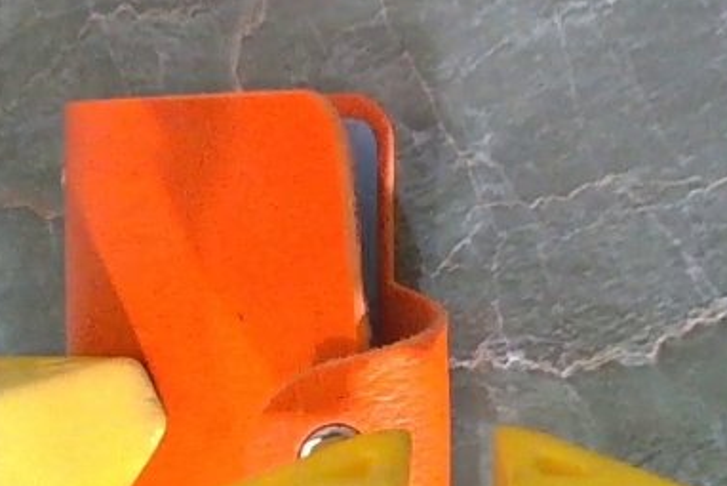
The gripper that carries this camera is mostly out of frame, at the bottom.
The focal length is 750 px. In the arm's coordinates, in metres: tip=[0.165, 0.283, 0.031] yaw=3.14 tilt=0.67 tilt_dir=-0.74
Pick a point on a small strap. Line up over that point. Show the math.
Small strap: at (379, 391)
Going straight down, the gripper lands at: (519, 421)
Offset right in the image ≈ -0.014 m
Offset up in the image ≈ 0.007 m
Image right, in the arm's axes = (cos(yaw), sin(yaw)) = (cos(3.14), sin(3.14)) = (-1.000, 0.002)
Image up, in the arm's axes = (-sin(yaw), cos(yaw)) = (-0.002, -1.000)
Move = offset right × image right + offset up × image up = -0.014 × (-1.000, 0.002) + 0.007 × (-0.002, -1.000) = (0.014, -0.007) m
New position = tip + move = (0.165, 0.283) + (0.014, -0.007) = (0.179, 0.276) m
Distance to move = √(0.014² + (-0.007)²) = 0.016 m
Lined up before moving (within 0.02 m)? 0.016 < 0.02, so yes
